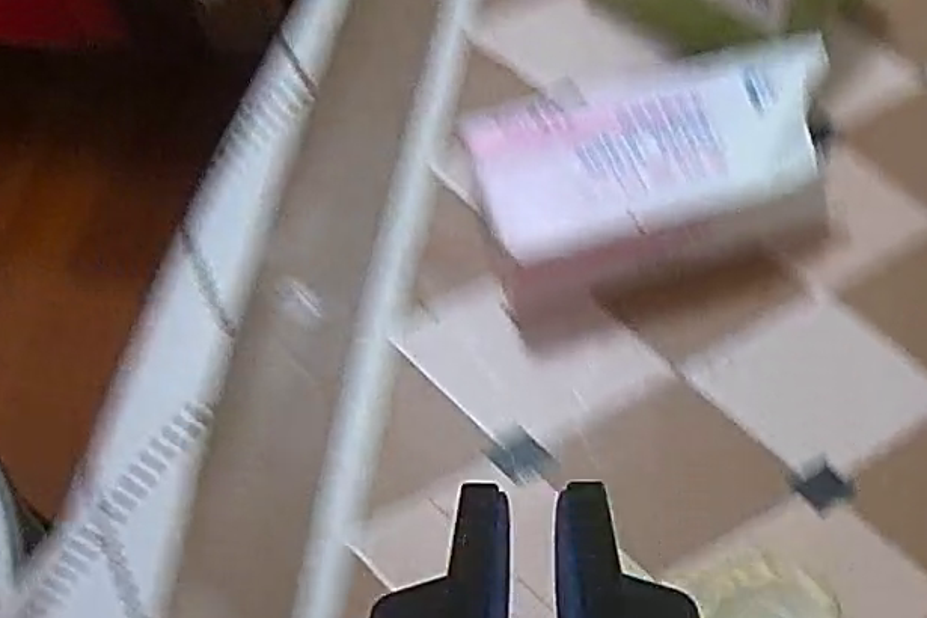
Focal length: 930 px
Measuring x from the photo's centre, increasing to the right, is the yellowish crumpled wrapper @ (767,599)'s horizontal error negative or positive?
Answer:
positive
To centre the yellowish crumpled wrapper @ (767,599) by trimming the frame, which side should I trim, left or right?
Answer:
left
